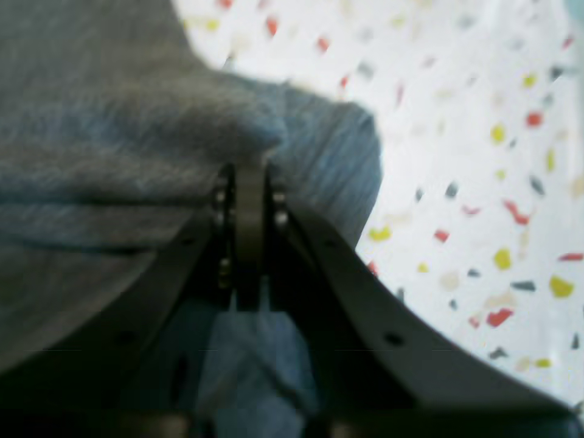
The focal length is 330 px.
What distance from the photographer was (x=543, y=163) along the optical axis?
0.210m

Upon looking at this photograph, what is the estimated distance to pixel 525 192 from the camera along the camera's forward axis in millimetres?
206

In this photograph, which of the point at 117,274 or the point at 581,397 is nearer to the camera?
the point at 117,274

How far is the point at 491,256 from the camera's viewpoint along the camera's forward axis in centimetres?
19.8

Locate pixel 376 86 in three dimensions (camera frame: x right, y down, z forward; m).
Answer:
(0.044, -0.069, 0.180)

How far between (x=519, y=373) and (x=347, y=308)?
0.192 meters

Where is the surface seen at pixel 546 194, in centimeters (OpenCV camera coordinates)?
(14.7, -1.4, 21.0)

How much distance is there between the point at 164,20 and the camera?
14.3cm

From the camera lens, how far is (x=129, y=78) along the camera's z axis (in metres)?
0.126

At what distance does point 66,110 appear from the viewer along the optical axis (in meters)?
0.118

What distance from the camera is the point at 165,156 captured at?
128 mm

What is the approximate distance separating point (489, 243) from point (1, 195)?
233 millimetres

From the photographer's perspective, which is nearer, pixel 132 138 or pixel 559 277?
pixel 132 138

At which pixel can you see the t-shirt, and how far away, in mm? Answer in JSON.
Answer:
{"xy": [19, 121], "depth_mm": 114}

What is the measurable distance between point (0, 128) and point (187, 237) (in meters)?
0.093

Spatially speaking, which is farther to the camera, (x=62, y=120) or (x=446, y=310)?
(x=446, y=310)

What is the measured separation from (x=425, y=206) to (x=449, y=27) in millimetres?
102

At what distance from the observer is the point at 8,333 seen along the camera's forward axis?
0.376ft
